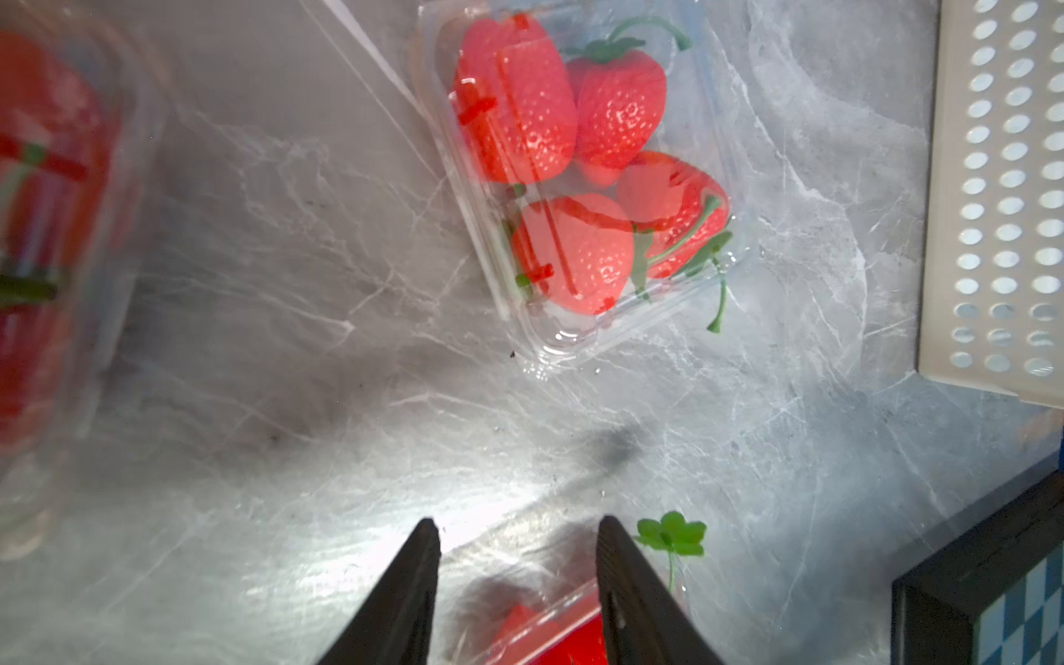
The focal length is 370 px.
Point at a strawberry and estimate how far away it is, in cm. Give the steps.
Location: (515, 107)
Opposite edges: (456, 112), (569, 86)
Apparent span = sqrt((569 - 456)^2 + (112 - 86)^2) = 116 px
Real span: about 3.4 cm
Depth = focal length * real span / apparent span = 370 * 3.4 / 116 = 10.8 cm
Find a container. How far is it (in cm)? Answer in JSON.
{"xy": [567, 95], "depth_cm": 10.9}
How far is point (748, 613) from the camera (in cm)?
21.0
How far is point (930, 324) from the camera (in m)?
0.252
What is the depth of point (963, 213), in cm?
23.8
